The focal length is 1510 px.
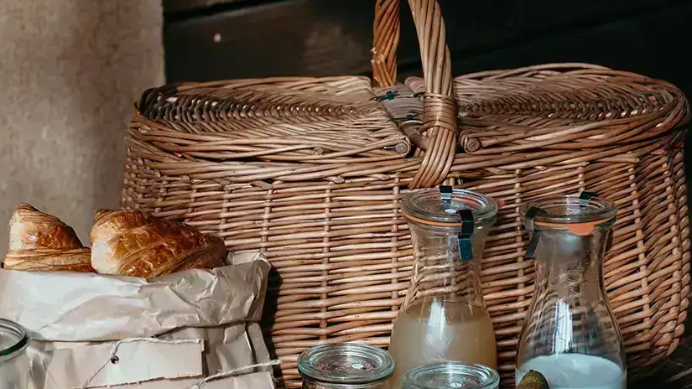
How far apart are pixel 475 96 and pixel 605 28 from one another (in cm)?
156

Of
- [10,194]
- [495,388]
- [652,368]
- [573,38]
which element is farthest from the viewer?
[573,38]

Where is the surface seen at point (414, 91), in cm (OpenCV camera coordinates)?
(7, -11, 159)

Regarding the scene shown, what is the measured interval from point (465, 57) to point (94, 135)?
0.82 m

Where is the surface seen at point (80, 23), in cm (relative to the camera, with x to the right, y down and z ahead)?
(-38, -24, 215)

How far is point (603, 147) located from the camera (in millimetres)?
1419

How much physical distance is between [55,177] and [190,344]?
1005 mm

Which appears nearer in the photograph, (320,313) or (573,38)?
(320,313)

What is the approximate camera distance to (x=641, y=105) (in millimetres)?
1546

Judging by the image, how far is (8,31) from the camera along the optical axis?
6.77ft

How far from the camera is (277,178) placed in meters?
1.34

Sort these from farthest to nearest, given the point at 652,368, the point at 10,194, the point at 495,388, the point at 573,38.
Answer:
the point at 573,38, the point at 10,194, the point at 652,368, the point at 495,388

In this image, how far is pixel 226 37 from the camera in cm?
233

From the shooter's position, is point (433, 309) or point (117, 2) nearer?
point (433, 309)

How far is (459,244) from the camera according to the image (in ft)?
4.12

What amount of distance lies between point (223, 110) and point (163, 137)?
171mm

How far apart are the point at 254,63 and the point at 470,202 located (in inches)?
44.1

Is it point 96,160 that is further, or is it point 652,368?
point 96,160

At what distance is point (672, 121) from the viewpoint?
1484 mm

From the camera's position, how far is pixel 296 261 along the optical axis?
1356 millimetres

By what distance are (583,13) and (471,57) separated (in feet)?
1.21

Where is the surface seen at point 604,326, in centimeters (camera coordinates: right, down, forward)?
(22, 11, 132)

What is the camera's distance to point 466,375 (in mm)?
1228
